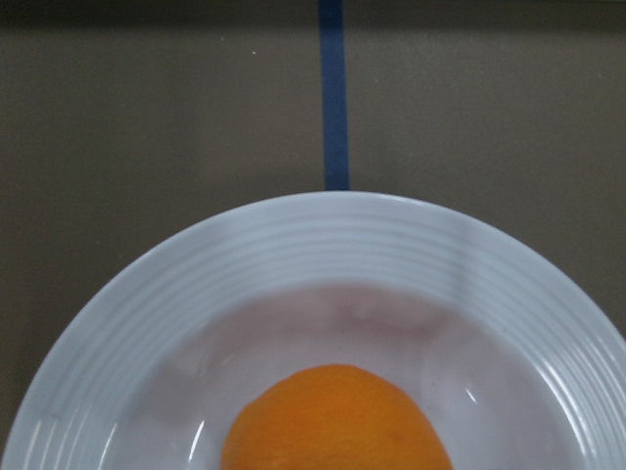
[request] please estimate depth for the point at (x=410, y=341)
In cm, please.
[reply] 17.3 cm
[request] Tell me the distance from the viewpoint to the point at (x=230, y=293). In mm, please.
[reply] 162 mm
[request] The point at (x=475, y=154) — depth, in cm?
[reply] 19.1 cm
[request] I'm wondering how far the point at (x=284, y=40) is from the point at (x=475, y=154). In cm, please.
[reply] 9.4 cm
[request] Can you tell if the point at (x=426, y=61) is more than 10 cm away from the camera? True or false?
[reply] true
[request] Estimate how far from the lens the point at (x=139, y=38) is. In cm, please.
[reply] 19.3 cm
